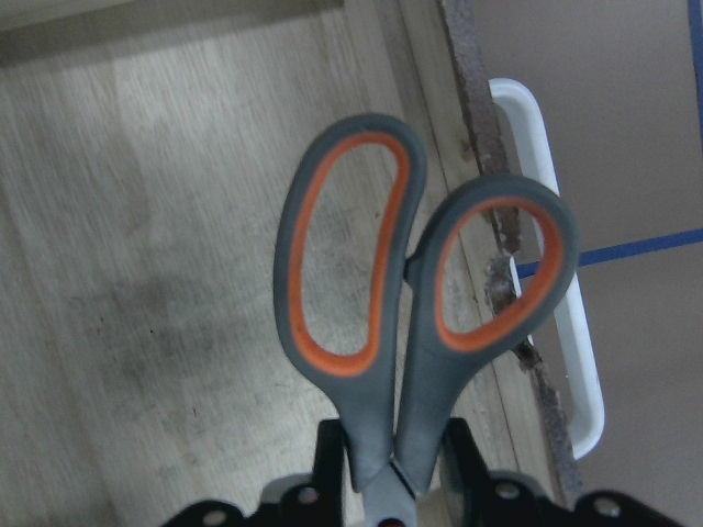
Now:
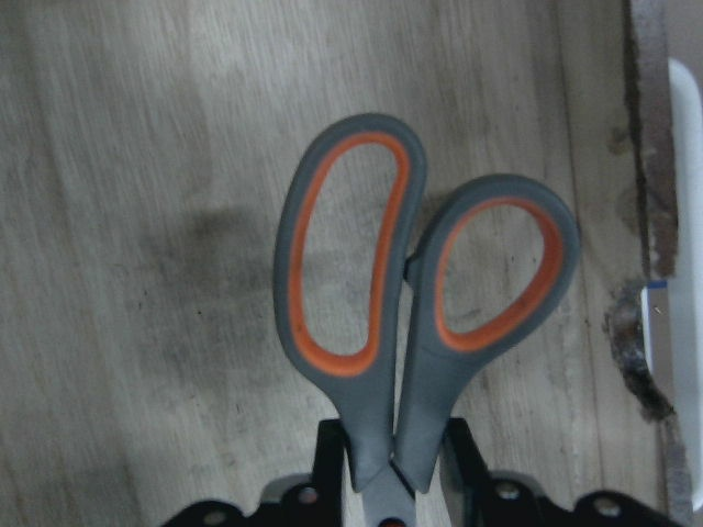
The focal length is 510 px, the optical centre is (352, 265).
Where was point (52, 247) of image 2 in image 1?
[15, 289]
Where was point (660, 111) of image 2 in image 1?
[493, 125]
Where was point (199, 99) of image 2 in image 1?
[131, 149]
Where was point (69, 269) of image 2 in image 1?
[32, 306]
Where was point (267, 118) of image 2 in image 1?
[192, 159]
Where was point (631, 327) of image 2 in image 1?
[506, 298]
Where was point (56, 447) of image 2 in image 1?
[35, 466]
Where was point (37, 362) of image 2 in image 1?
[11, 391]
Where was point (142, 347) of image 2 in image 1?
[103, 367]
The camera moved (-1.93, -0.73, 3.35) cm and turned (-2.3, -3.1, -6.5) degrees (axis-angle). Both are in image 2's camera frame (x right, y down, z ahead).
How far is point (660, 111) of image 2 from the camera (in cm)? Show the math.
Match in image 1: (493, 125)
Lens distortion: small
With the camera's turn undone = (493, 125) rotated by (2.3, 3.1, 6.5) degrees = (542, 119)
Parallax in x = 542 - 660 = -118 px
Pixels from centre = 542 - 352 = 190 px
Depth = (focal length * move right - pixels from centre * move ahead) / parallax = (510 * (-1.93) - 190 * 3.35) / (-118) = (-984.3 - 636.5) / (-118) = -1620.8 / (-118) = 13.7 cm
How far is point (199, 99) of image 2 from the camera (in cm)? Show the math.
Match in image 1: (131, 149)
Lens distortion: small
With the camera's turn undone = (131, 149) rotated by (2.3, 3.1, 6.5) degrees = (176, 107)
Parallax in x = 176 - 199 = -23 px
Pixels from centre = 176 - 352 = -176 px
Depth = (focal length * move right - pixels from centre * move ahead) / parallax = (510 * (-1.93) - (-176) * 3.35) / (-23) = (-984.3 - (-589.6)) / (-23) = -394.7 / (-23) = 17.2 cm
